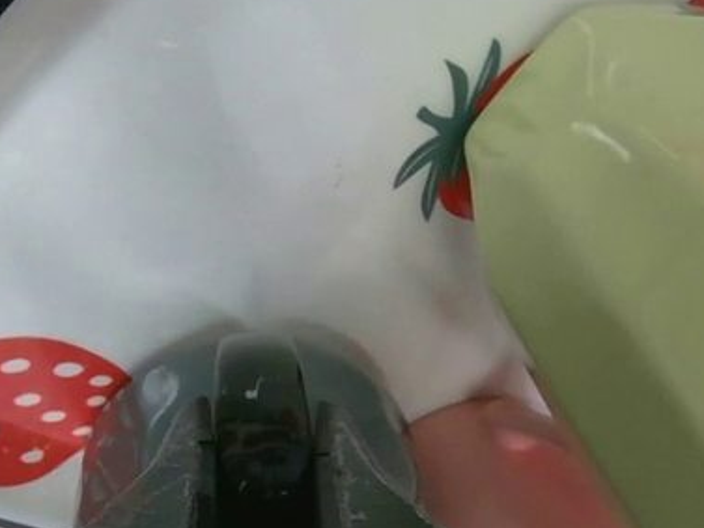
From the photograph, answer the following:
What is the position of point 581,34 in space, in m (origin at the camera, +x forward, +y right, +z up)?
(0.156, 0.043, 0.043)

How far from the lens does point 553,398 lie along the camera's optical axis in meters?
0.141

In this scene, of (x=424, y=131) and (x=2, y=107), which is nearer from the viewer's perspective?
(x=2, y=107)

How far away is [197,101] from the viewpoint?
0.152 meters

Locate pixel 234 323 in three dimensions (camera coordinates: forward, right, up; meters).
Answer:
(0.195, -0.029, -0.015)

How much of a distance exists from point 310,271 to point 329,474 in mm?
90

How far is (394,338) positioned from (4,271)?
10.2cm

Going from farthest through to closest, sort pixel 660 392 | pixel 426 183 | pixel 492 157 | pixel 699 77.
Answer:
pixel 426 183 → pixel 492 157 → pixel 699 77 → pixel 660 392

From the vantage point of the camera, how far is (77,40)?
13.6cm

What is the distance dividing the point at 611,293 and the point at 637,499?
0.030 metres

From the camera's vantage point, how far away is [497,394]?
248mm

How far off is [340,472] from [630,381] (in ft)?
0.148

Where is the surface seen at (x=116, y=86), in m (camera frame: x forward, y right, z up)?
(0.145, -0.043, 0.032)

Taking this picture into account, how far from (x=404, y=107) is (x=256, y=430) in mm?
81

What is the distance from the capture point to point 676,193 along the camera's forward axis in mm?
120

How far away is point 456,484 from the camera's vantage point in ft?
0.725

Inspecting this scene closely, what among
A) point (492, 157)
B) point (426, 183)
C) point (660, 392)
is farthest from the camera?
point (426, 183)

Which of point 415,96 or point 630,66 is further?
point 415,96

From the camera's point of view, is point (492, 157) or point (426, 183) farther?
point (426, 183)

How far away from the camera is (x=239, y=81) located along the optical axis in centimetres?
15.2

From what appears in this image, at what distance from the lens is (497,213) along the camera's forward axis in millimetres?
157

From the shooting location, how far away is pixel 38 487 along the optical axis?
0.664ft

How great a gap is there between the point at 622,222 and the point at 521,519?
0.357ft
